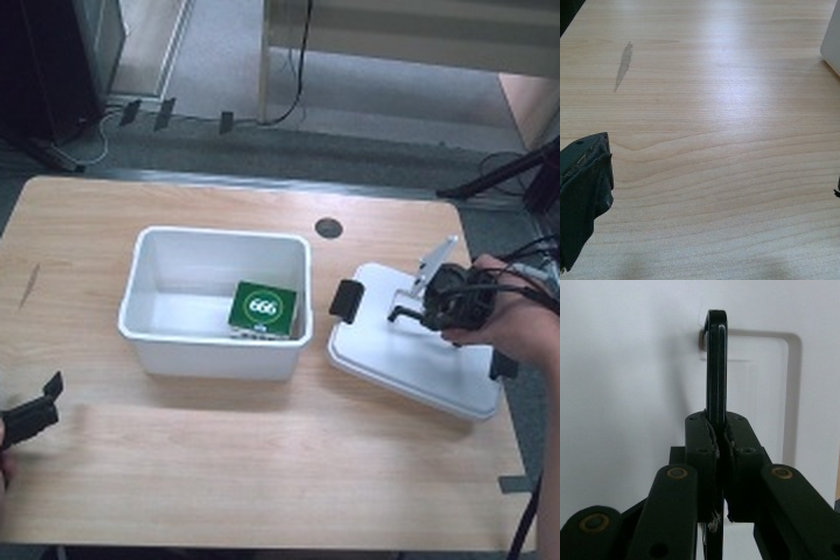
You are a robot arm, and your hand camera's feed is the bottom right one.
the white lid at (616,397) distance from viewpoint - 19.1 centimetres.
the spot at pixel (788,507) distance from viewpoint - 6.0 centimetres.
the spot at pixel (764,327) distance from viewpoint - 21.5 centimetres.
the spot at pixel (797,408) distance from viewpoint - 23.2 centimetres.
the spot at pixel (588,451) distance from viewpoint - 19.0 centimetres.
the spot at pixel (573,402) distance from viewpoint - 18.4 centimetres.
